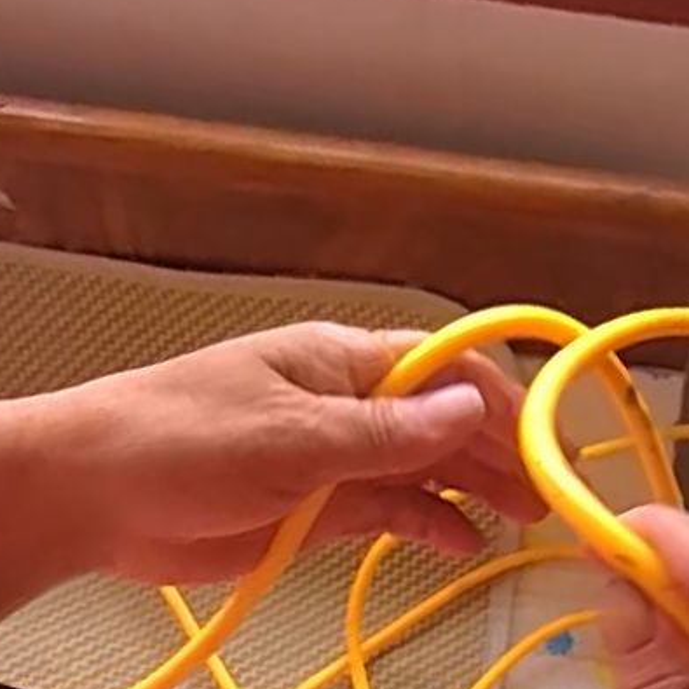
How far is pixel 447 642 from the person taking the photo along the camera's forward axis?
24.79 inches

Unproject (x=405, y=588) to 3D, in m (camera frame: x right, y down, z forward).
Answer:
(0.036, 0.147, 0.646)

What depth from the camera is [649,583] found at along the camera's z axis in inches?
8.94

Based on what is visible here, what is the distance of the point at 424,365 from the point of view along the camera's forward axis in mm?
304

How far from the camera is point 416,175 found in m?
0.58

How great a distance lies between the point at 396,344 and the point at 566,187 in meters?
0.29

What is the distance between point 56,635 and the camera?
64.5cm

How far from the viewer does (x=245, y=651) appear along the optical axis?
63.7cm

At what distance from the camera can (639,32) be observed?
57.7 centimetres

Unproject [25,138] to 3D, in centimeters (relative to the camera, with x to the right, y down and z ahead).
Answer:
(-16.2, -10.2, 62.1)

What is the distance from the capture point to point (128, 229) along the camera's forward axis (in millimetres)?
643

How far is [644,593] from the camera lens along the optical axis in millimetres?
228

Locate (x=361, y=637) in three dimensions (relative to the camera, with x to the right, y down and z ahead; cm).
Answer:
(1.0, 16.9, 61.9)

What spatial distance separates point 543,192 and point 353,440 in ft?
1.07
